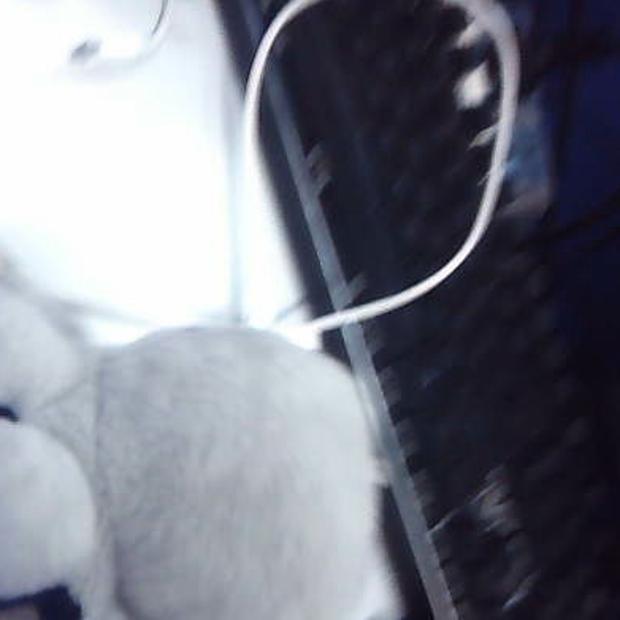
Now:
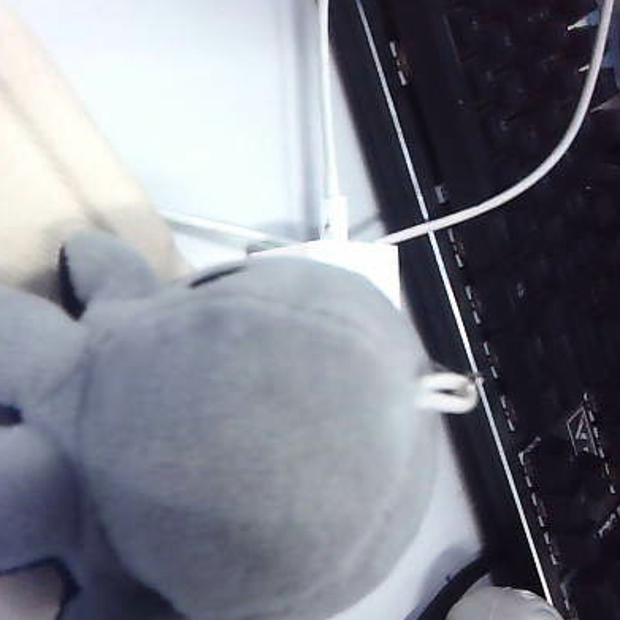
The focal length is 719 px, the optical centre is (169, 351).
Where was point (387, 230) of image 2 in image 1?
[308, 316]
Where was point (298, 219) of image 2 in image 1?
[225, 305]
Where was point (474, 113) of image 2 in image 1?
[386, 216]
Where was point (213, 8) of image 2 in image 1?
[150, 116]
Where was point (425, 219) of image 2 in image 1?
[344, 307]
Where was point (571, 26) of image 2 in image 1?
[472, 143]
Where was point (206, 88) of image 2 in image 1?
[143, 186]
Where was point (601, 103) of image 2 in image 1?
[506, 205]
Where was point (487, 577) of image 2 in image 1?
out of view
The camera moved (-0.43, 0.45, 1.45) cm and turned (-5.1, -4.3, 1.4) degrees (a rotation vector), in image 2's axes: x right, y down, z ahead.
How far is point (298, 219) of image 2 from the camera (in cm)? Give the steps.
In image 1: (225, 305)
Lens distortion: small
Corrected for the turn = (225, 305) rotated by (5.1, 4.3, -1.4) degrees = (279, 237)
Disparity in x = 279 - 298 = -19 px
Pixels from centre = 279 - 169 = 110 px
Depth = (focal length × move right - pixels from centre × move ahead) / disparity = (719 × (-0.43) - 110 × 1.45) / (-19) = (-309.17 - 159.5) / (-19) = -468.67 / (-19) = 24.7 cm
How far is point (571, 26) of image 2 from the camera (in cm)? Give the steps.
In image 1: (472, 143)
Lens distortion: small
Corrected for the turn = (472, 143) rotated by (5.1, 4.3, -1.4) degrees = (542, 54)
Disparity in x = 542 - 571 = -29 px
Pixels from centre = 542 - 169 = 373 px
Depth = (focal length × move right - pixels from centre × move ahead) / disparity = (719 × (-0.43) - 373 × 1.45) / (-29) = (-309.17 - 540.85) / (-29) = -850.02 / (-29) = 29.3 cm
